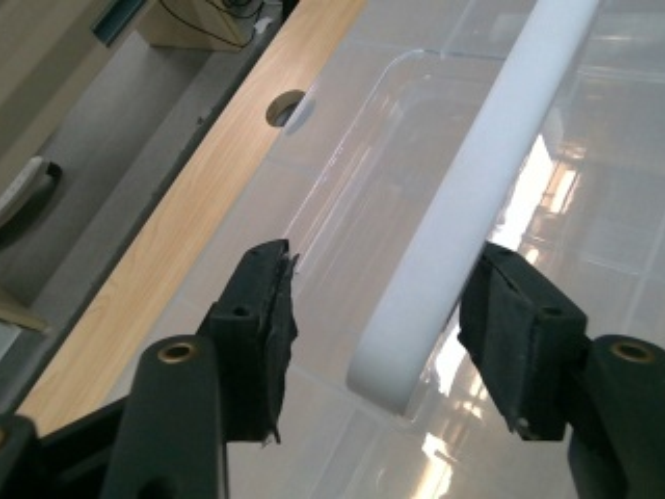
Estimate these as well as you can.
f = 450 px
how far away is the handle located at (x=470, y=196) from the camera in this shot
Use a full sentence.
Relative to the camera, the handle located at (x=470, y=196) sits at a depth of 8.5 cm.
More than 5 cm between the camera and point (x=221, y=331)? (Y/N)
Y
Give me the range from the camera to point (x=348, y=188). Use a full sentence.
Measured from the camera, point (x=348, y=188) is 39.1 cm away.
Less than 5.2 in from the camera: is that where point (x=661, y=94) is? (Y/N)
N
